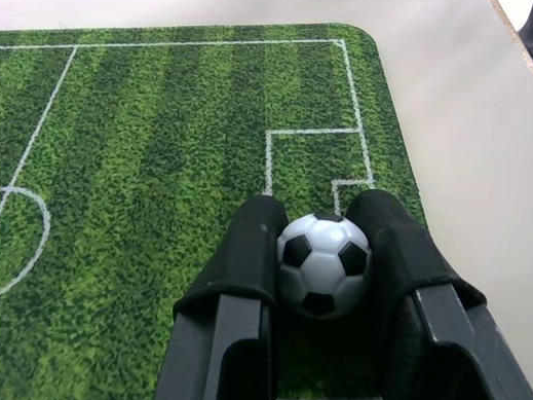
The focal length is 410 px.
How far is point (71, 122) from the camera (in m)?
0.13
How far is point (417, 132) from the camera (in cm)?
13.0
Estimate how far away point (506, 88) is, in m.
0.15
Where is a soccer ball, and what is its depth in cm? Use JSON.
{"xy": [321, 264], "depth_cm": 7.7}
